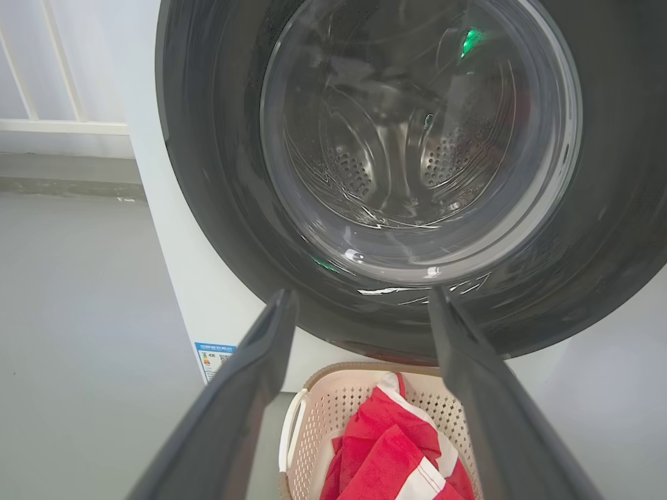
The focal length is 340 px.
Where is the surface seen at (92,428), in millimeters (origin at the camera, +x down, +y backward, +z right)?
(314, -596, -424)

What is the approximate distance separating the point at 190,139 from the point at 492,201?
1.152 feet

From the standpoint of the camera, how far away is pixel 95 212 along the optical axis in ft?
4.249

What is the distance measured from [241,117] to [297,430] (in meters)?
0.400

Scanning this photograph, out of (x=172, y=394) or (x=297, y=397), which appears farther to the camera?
(x=172, y=394)

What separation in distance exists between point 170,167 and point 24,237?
3.576 ft

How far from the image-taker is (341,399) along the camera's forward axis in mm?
545

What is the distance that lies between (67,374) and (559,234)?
905mm

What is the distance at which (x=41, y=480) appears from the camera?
0.520m

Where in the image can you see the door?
(646, 139)

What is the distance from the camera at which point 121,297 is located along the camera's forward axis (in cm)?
89.9

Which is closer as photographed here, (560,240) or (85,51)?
(560,240)

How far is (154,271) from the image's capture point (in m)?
0.998

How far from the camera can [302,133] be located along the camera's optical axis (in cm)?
41.0

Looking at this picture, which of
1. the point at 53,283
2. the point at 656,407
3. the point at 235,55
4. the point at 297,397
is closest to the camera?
the point at 235,55

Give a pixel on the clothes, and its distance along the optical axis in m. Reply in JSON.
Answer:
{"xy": [390, 451], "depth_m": 0.414}

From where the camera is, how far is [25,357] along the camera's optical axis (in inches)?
28.81

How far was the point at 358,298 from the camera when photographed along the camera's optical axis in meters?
0.437

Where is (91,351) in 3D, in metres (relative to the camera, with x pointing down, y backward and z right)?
(0.220, -0.751, -0.524)
